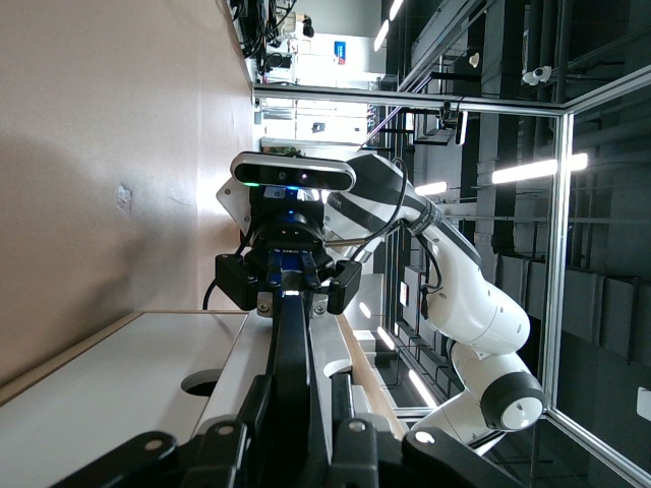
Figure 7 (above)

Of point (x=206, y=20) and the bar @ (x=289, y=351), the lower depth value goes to the bar @ (x=289, y=351).
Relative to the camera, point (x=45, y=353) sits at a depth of 0.250 m.
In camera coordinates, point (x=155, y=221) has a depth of 0.445 m.
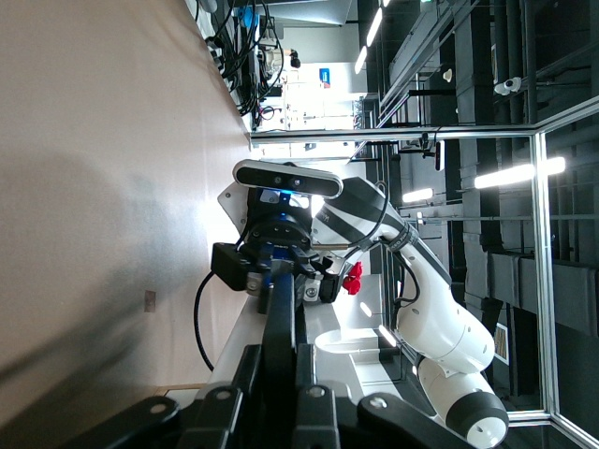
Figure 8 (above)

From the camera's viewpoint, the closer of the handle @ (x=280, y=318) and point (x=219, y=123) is the handle @ (x=280, y=318).
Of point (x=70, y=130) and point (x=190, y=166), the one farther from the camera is point (x=190, y=166).
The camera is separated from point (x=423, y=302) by 0.592 m.
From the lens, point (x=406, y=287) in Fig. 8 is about 0.620 m away.
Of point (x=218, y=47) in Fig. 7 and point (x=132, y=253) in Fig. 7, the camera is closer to point (x=132, y=253) in Fig. 7.
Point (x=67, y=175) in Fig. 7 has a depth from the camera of 0.273 m.
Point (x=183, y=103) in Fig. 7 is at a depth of 0.548 m.
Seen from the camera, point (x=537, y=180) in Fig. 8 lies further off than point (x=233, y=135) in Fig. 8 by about 0.371 m.
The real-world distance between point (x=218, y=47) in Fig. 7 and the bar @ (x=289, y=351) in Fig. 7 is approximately 0.778 m.
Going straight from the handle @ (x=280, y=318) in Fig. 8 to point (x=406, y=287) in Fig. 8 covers 0.489 m.
